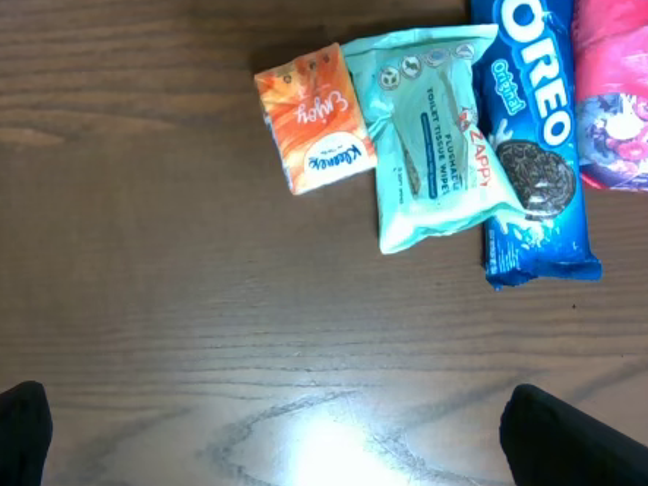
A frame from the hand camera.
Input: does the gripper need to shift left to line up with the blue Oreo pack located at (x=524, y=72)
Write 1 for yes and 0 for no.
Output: 0
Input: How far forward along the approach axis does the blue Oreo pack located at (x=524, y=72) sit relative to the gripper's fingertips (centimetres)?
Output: The remaining forward travel before the fingers are even with the blue Oreo pack located at (x=524, y=72) is 19.9 centimetres.
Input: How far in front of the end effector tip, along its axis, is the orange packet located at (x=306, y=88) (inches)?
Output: Counting only the direction the gripper points, the orange packet located at (x=306, y=88) is ahead of the jaw tips by 8.3 inches.
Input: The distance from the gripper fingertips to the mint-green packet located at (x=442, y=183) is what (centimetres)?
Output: Measured at the fingertips, my distance to the mint-green packet located at (x=442, y=183) is 19.9 centimetres.
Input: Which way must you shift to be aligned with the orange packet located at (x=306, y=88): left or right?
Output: To grasp the orange packet located at (x=306, y=88), the jaws have to slide right.
